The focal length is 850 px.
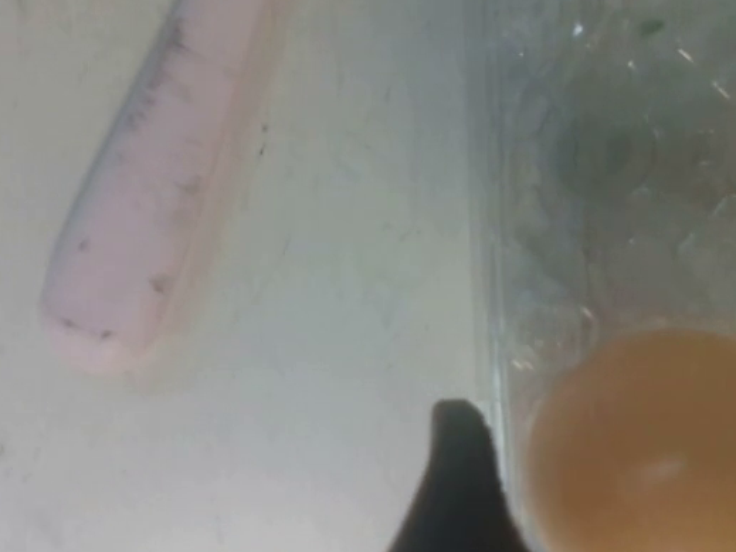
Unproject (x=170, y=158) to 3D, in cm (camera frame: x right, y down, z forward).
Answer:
(-3.5, -2.1, 15.3)

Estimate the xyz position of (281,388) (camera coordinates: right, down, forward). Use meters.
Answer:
(-0.017, 0.022, 0.166)

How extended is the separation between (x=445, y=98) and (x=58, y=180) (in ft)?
0.240

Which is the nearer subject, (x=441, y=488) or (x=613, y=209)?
(x=441, y=488)

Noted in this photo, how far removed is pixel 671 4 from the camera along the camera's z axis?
0.497 ft

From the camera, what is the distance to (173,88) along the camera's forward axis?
0.152m

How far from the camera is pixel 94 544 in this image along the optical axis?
0.170 meters

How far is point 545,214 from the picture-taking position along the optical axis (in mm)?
159

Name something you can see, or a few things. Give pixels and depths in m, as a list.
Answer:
- egg [665, 477]: 0.119 m

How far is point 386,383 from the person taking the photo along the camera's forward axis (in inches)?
6.54

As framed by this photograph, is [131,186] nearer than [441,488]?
No

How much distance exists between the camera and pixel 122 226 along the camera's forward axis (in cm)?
15.4

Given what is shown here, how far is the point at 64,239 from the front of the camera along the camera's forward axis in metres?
0.157

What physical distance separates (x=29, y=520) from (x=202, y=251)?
0.065 metres

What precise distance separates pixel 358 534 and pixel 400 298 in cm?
4.9

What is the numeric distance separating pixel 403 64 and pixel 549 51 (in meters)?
0.026

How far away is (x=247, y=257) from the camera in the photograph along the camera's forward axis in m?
0.162
